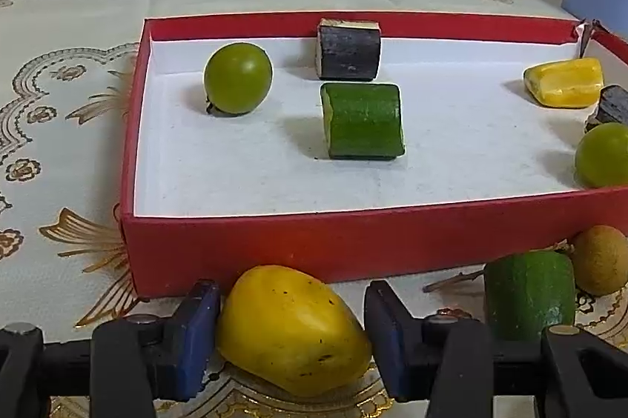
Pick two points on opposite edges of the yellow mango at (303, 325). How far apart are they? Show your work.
True span ≈ 3.0 cm
Opposite edges: (273, 385), (324, 284)
Span in the image = sqrt((324 - 273)^2 + (385 - 284)^2) = 113 px
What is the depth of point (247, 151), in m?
0.253
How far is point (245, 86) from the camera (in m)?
0.266
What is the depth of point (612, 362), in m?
0.077
